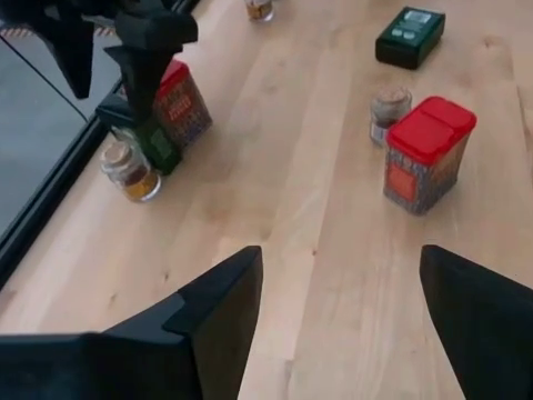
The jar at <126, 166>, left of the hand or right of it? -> left
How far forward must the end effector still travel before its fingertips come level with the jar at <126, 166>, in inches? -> about 9.7 inches
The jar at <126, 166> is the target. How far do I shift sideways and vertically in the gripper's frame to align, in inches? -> left: 7.3 inches; down: 1.2 inches
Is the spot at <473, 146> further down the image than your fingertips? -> no
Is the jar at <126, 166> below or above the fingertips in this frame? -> above
